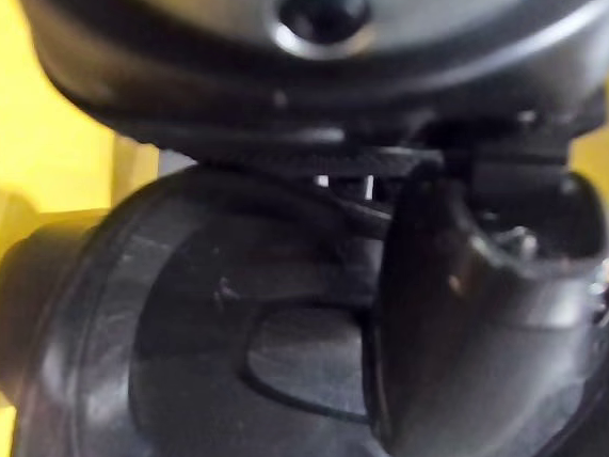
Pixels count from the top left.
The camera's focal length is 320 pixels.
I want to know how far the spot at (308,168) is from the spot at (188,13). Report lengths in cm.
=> ~3.3 cm.
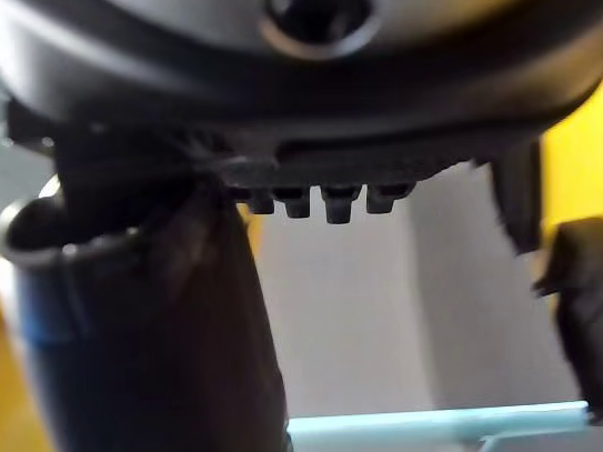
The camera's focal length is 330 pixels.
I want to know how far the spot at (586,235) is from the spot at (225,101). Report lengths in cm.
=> ~17.5 cm.
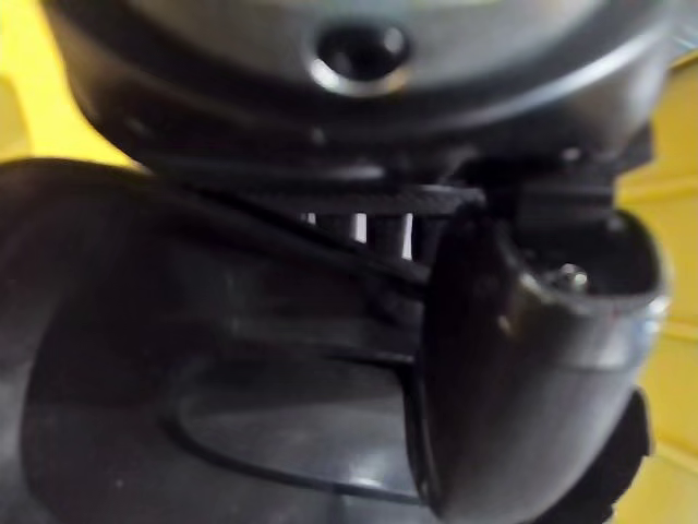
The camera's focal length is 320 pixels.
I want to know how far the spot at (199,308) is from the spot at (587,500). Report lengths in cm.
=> ~12.8 cm.
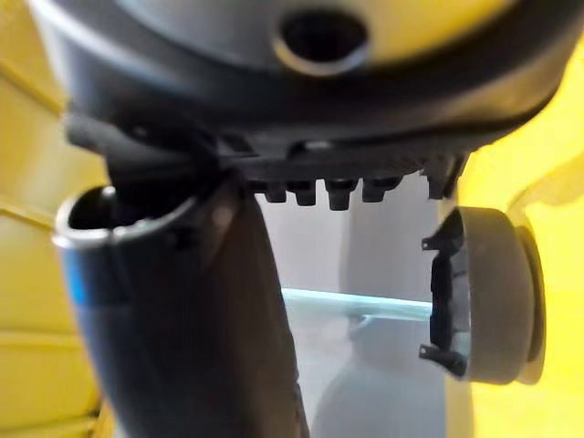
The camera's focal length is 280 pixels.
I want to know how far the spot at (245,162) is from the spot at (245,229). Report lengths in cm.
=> ~1.5 cm.
